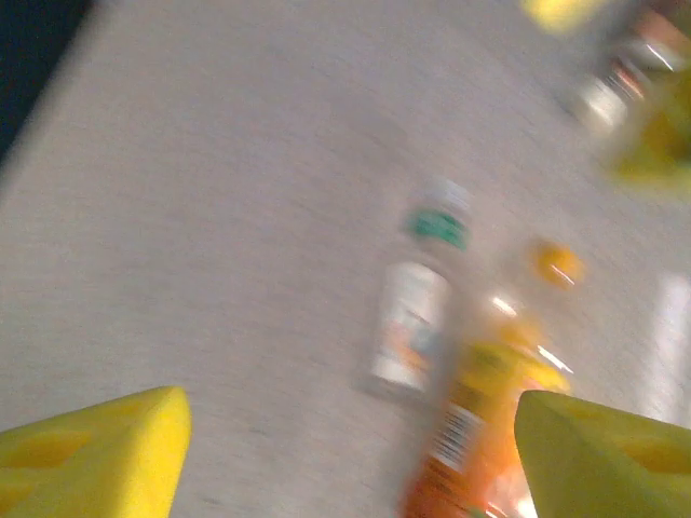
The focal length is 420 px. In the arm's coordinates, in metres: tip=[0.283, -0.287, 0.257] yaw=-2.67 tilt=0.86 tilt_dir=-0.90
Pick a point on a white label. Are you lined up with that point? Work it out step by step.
White label: at (416, 303)
Where the gripper would land if lowered straight down: (426, 417)
Offset right in the picture ≈ 0.001 m
Offset up in the picture ≈ 0.070 m
Picture right, in the arm's axes = (cos(yaw), sin(yaw)) = (cos(-2.67), sin(-2.67)) = (-0.891, -0.454)
Picture up, in the arm's axes = (-sin(yaw), cos(yaw)) = (0.454, -0.891)
Move = offset right × picture right + offset up × picture up = 0.001 × (-0.891, -0.454) + 0.070 × (0.454, -0.891) = (0.031, -0.063) m
New position = tip + move = (0.283, -0.287) + (0.031, -0.063) = (0.314, -0.350) m
Length of the move = √(0.031² + (-0.063)²) = 0.070 m
Lined up (within 0.02 m)? 0.070 ≥ 0.02, so no
